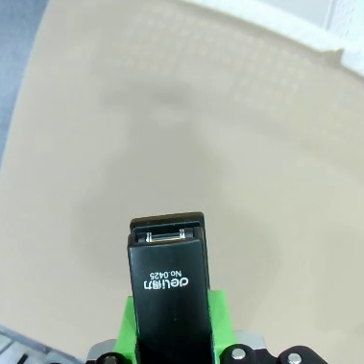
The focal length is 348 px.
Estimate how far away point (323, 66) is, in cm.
29.5
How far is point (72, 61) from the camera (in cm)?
32.7
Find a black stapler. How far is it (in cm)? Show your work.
Position in the image: (169, 290)
Endpoints: (136, 328), (210, 322)
Span in pixels = sqrt((210 - 136)^2 + (328 - 322)^2) = 74 px
True span ≈ 2.7 cm
Depth = focal length * true span / span in pixels = 348 * 2.7 / 74 = 12.7 cm
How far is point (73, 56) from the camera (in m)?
0.33
